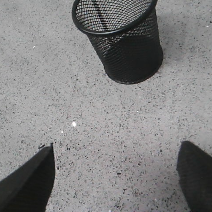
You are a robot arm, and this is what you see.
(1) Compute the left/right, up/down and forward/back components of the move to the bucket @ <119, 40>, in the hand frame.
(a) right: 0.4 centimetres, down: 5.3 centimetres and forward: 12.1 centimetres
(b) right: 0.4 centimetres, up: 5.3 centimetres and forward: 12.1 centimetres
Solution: (b)
